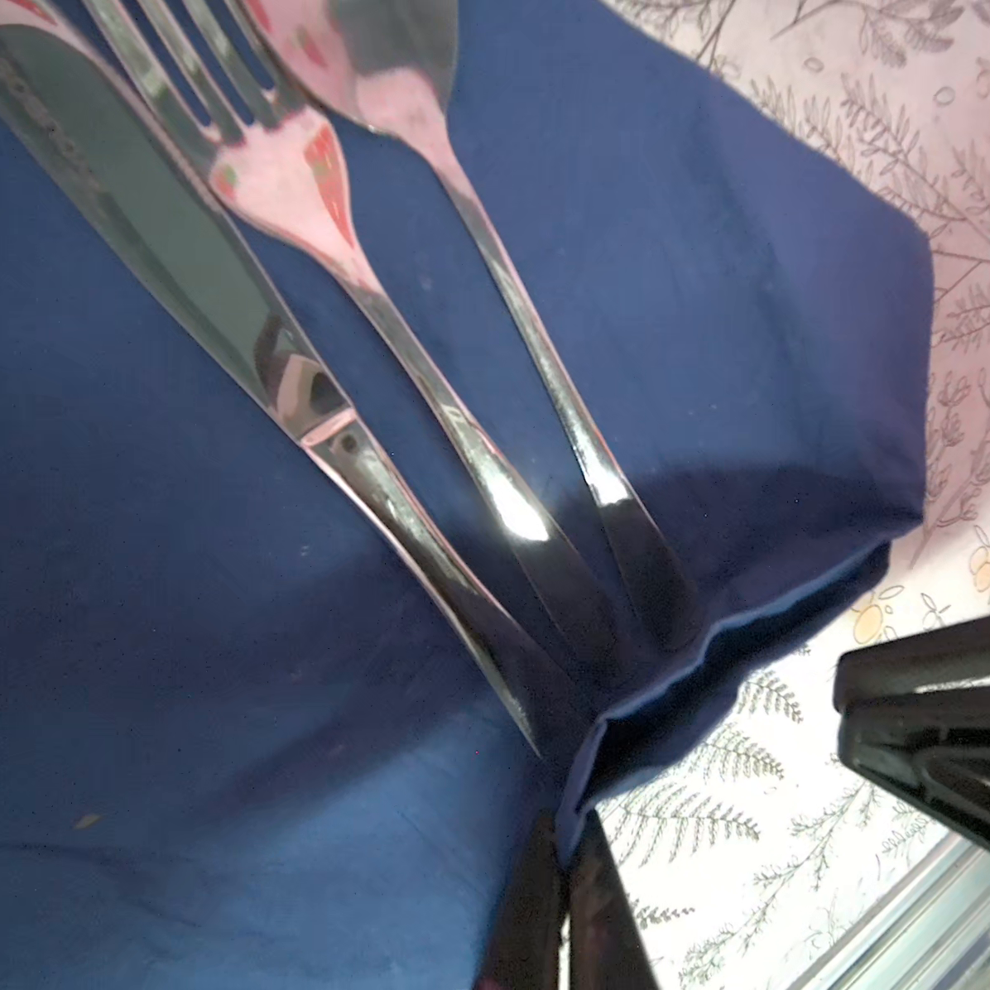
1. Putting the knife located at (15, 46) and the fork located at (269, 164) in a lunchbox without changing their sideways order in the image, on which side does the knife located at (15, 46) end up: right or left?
Left
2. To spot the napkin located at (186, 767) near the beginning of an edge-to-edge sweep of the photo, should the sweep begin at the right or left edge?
Left
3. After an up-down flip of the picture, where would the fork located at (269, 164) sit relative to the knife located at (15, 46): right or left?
Right
